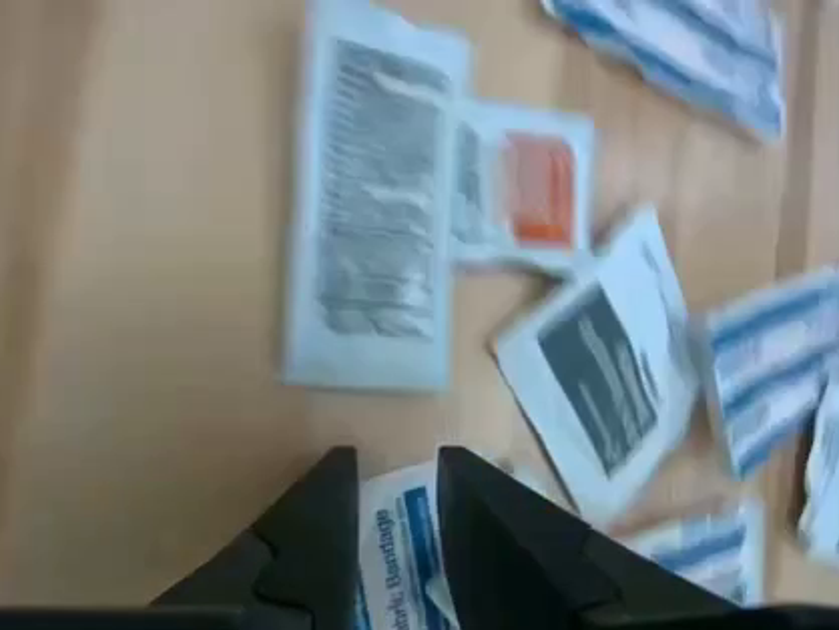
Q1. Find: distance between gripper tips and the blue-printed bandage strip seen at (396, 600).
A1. Distance is 2.4 cm.

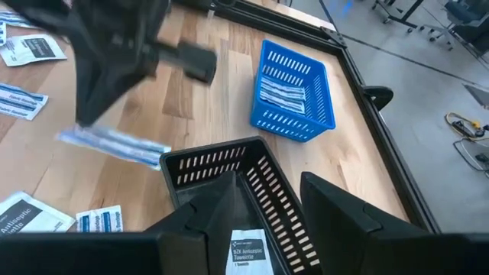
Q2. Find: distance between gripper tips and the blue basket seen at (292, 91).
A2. Distance is 33.7 cm.

